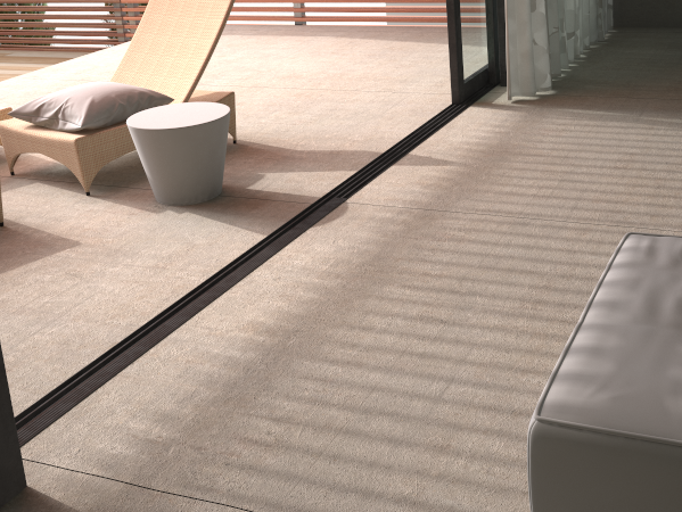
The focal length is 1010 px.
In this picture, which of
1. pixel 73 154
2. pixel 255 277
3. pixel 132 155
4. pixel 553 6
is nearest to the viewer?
pixel 255 277

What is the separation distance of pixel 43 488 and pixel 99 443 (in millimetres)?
210

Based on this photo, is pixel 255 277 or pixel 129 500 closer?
pixel 129 500

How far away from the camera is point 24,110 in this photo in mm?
5149

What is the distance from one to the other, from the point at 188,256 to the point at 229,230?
287 mm

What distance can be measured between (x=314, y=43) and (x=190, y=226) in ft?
13.5

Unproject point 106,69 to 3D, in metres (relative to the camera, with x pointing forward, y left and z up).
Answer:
(7.84, 1.82, 1.45)

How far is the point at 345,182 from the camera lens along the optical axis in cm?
476

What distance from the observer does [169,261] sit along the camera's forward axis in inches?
161

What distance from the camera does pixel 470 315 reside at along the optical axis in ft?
11.0

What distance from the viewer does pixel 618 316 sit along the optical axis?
2400mm

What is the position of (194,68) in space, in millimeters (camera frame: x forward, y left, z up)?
(5336, 783, 994)

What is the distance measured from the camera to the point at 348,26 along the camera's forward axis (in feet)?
28.9

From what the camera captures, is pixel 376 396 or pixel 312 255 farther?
pixel 312 255

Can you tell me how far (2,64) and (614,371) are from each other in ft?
29.7

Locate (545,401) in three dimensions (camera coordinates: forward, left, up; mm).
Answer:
(2146, -430, -301)

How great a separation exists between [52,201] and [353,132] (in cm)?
165

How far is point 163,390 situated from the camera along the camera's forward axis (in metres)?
3.11

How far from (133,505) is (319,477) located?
454 millimetres

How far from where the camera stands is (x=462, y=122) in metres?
5.54

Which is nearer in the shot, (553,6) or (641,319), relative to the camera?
(641,319)

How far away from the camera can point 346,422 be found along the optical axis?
285 centimetres

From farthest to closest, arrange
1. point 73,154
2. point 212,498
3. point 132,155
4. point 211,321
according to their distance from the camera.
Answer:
point 132,155 → point 73,154 → point 211,321 → point 212,498
